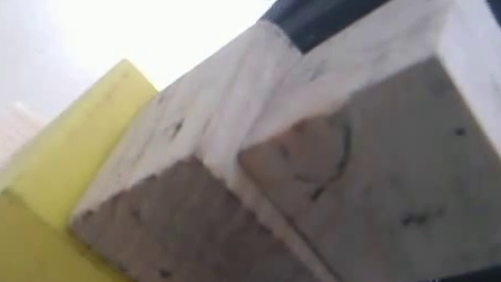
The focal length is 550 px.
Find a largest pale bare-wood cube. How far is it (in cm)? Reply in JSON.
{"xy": [401, 147], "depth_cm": 8.8}
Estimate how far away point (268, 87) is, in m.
0.12
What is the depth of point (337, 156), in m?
0.09
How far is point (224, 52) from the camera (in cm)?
13.6
